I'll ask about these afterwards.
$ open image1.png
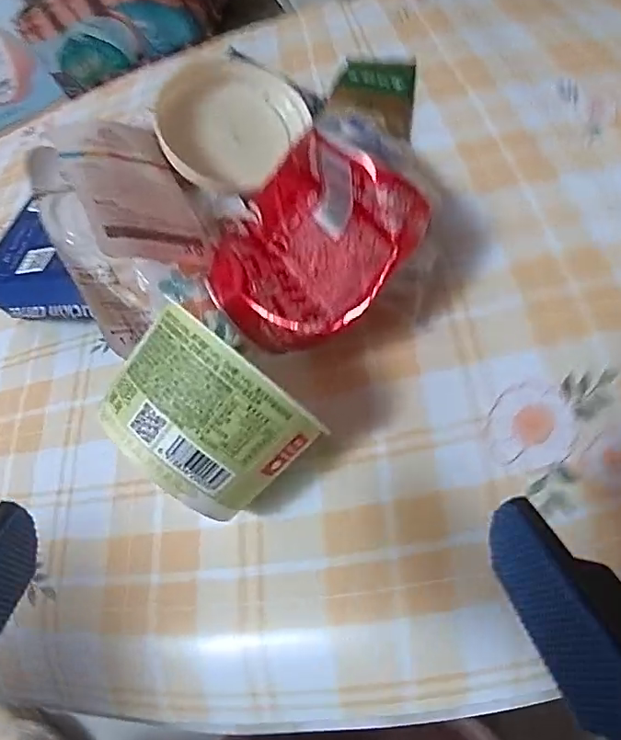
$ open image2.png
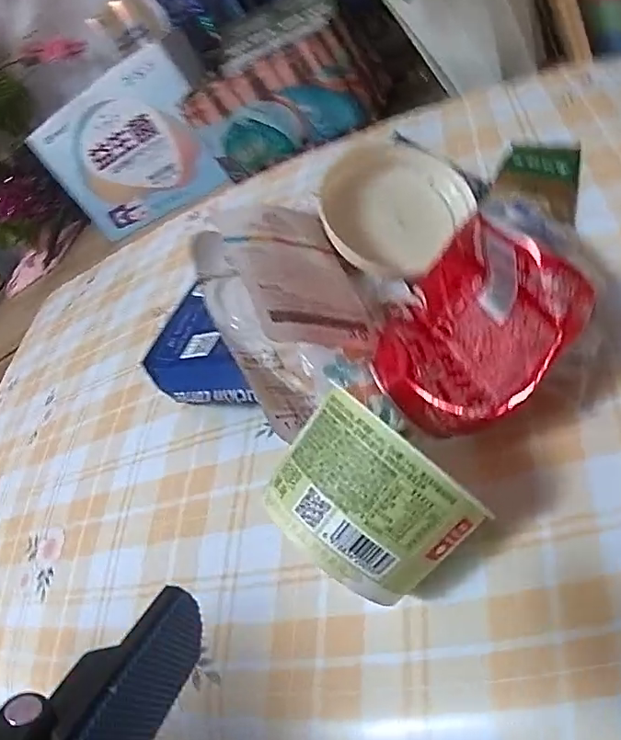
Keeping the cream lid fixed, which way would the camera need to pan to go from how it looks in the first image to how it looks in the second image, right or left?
left
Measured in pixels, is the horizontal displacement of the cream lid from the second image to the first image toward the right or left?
left
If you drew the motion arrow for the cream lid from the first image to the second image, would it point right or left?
right
